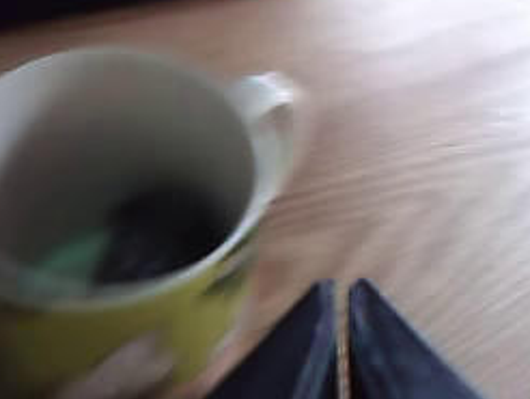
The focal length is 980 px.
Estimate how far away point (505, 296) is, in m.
0.309
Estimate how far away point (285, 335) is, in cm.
11.2
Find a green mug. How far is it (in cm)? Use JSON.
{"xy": [74, 130], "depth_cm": 27.6}
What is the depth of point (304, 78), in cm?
37.1
